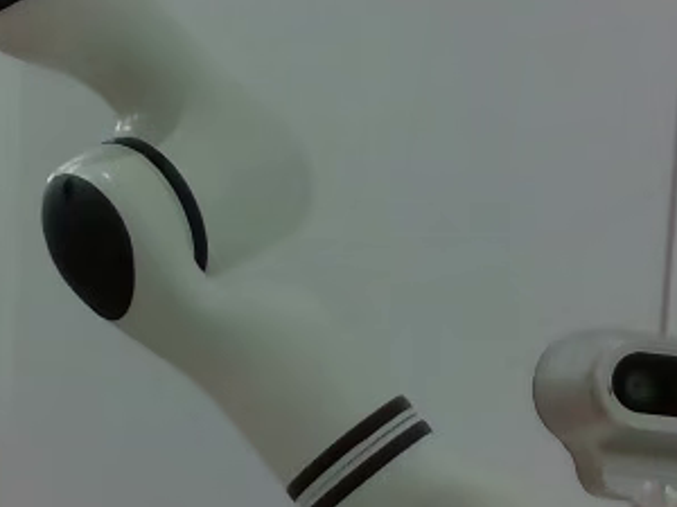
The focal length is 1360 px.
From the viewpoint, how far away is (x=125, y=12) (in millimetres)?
454

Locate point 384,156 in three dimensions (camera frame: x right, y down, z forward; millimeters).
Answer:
(27, -56, 794)

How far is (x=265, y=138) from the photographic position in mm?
478

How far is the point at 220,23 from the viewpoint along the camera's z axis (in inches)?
31.12

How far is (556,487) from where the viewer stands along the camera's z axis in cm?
80.0

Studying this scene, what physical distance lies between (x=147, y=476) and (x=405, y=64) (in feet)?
0.923

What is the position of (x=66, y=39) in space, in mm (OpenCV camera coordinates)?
(-91, -72, 454)

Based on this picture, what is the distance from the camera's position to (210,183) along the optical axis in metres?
0.463

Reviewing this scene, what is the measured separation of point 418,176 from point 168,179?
0.354 m

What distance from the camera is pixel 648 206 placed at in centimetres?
79.5

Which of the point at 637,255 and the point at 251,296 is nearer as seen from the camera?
the point at 251,296

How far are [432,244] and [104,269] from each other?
369 millimetres

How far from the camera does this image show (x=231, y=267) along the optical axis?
1.531 feet

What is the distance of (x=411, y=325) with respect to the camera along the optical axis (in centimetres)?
79.7

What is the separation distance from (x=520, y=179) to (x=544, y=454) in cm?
16.0

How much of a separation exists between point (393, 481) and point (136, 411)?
0.371 meters

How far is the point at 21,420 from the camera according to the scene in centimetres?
78.3

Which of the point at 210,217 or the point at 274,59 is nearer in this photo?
the point at 210,217

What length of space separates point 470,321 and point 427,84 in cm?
13.9

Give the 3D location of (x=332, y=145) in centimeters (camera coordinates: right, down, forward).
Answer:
(-0.3, -6.3, 79.3)

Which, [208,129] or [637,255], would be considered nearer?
[208,129]
